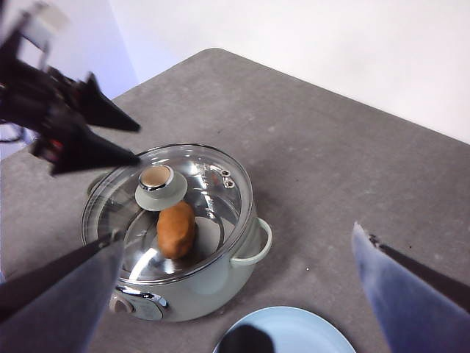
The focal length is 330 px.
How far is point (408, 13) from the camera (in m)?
0.61
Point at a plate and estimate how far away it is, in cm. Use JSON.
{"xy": [296, 330], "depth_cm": 45.8}
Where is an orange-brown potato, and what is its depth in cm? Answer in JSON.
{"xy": [177, 223], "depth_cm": 48.3}
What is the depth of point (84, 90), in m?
0.41
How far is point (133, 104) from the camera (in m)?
0.88
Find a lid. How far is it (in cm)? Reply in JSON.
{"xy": [219, 194], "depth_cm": 54.3}
